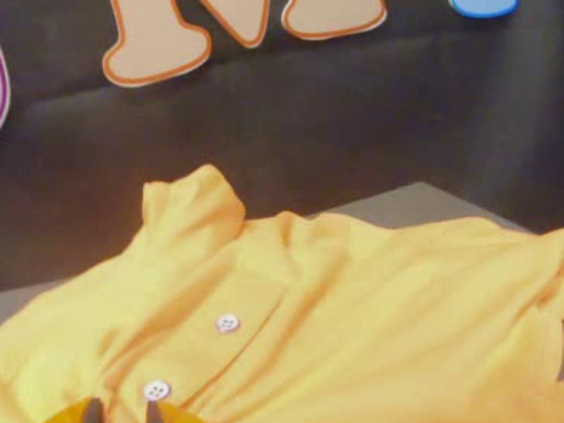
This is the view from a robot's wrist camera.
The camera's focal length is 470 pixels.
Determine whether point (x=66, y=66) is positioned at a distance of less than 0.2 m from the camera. no
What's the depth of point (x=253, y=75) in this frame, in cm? Around 50.7 cm.
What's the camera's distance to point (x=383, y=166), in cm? Somewhere near 61.5 cm.
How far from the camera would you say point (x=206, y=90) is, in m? Roughly 0.497 m from the viewpoint.
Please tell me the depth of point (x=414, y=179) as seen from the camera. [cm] Roughly 64.2 cm from the viewpoint.
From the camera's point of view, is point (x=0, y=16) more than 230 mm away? yes
